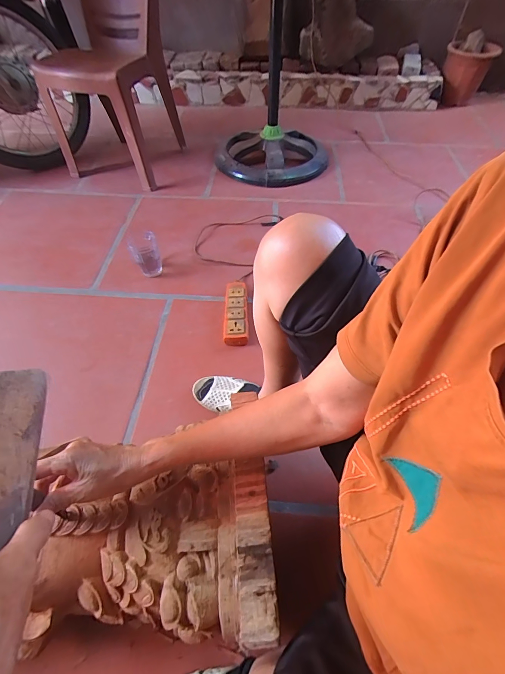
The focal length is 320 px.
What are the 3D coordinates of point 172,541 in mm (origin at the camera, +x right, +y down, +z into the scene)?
(-98, 252, 400)

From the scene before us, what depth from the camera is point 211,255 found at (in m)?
1.031

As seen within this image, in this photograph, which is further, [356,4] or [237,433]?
[356,4]

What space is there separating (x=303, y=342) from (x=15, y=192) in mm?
1484

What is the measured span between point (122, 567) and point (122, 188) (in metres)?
1.314

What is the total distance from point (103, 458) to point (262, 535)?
208 millimetres

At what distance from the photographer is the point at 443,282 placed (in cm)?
22.9

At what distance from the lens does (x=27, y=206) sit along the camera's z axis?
1.202 m

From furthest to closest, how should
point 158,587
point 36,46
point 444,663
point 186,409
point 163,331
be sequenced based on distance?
point 36,46 > point 163,331 > point 186,409 > point 158,587 > point 444,663

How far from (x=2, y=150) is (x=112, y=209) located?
0.548 metres

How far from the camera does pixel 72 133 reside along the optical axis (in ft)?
4.876

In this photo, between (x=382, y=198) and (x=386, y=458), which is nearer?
(x=386, y=458)

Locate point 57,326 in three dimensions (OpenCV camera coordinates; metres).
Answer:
(-0.531, -0.029, 0.885)

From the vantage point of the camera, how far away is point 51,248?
108.5 cm

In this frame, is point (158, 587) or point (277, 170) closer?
point (158, 587)

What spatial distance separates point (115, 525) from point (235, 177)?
4.094ft

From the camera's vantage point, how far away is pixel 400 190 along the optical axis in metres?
1.270

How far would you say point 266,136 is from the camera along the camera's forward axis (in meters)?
1.330

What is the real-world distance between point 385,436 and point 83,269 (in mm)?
1079

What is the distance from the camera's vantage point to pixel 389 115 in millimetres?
1644

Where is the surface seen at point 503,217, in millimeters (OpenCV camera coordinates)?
(158, -75, 204)

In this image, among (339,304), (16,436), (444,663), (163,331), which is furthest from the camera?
(163,331)

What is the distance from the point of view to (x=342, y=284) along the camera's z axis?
0.346 metres
